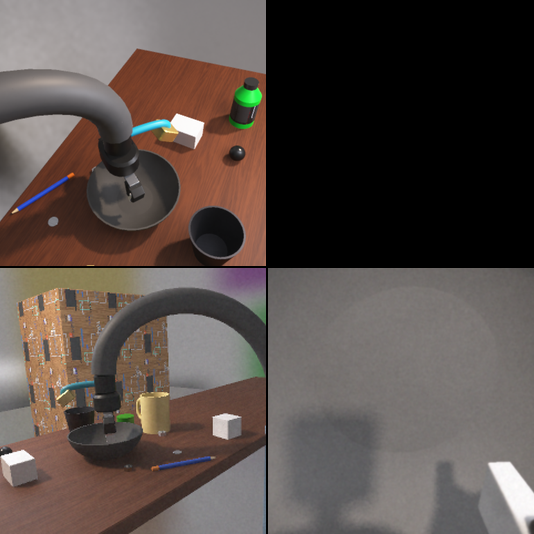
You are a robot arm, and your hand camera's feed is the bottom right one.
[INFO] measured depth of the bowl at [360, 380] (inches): 6
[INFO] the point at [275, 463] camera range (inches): 6
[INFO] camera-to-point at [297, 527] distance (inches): 6
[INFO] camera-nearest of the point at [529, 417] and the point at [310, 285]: point at [310, 285]
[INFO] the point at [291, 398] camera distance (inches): 6
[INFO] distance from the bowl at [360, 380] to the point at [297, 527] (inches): 3
